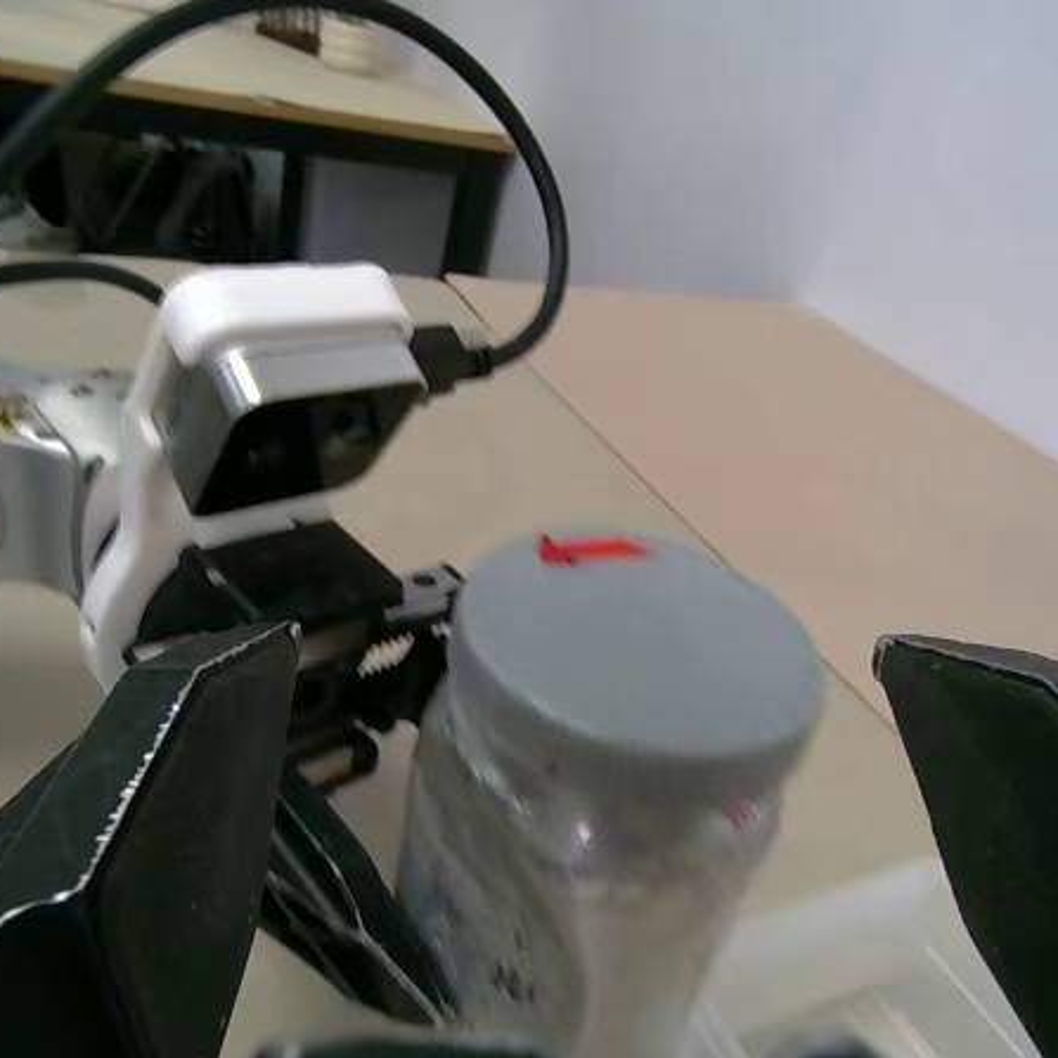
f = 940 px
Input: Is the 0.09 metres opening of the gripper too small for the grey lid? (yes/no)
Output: No.
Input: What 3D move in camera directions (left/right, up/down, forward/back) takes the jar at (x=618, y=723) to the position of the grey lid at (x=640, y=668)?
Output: Right: 0.004 metres, up: 0.006 metres, forward: 0.008 metres.
